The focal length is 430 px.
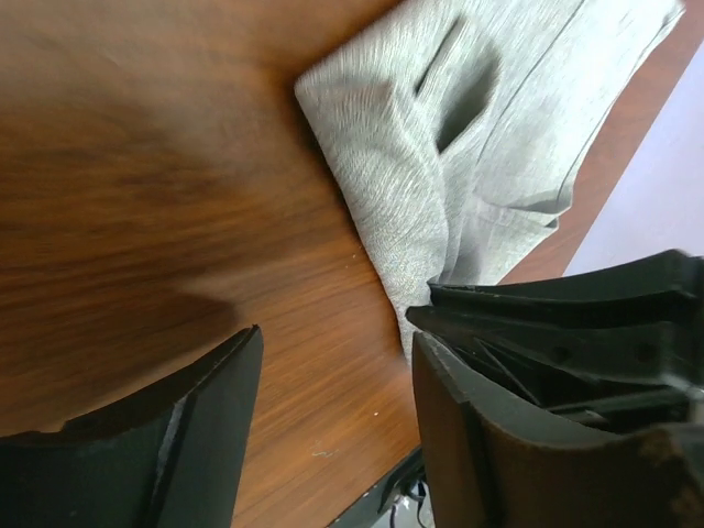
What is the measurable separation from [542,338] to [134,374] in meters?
0.158

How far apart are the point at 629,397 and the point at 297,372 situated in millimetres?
137

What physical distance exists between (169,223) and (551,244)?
44.4cm

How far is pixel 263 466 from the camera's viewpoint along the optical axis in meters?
0.230

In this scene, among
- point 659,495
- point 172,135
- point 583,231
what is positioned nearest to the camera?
point 659,495

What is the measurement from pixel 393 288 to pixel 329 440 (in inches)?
5.23

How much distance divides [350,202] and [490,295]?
95 mm

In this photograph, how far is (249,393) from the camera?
0.424 ft

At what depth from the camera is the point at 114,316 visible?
11.2 cm

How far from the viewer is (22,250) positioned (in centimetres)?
8.7

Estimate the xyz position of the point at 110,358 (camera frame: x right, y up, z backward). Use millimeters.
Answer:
(-69, -25, -118)

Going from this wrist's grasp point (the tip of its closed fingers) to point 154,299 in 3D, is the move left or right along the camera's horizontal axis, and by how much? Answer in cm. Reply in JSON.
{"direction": "left", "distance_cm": 4.9}

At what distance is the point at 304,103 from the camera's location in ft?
0.375

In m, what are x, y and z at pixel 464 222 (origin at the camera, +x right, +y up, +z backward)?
(0.058, 0.025, -0.237)

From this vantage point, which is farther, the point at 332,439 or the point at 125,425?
the point at 332,439

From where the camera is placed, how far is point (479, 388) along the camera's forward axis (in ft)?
0.305

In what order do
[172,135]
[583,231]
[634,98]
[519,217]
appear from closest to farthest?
[172,135] < [519,217] < [634,98] < [583,231]

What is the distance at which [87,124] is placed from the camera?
8.4 cm

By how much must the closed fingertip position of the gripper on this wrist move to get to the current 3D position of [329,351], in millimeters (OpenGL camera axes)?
(-7, -17, -66)

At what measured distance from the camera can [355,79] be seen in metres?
0.116

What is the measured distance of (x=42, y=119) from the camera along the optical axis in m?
0.078

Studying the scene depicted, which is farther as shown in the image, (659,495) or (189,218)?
(189,218)

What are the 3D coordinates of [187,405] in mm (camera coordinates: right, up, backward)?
(-33, -27, -83)

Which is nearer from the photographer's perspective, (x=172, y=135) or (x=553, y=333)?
(x=172, y=135)

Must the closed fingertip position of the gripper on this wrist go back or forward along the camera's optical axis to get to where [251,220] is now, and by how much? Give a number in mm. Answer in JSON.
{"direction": "back", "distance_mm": 19}

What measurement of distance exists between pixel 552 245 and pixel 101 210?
0.472 metres

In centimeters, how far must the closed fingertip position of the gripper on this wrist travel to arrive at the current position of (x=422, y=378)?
3.8
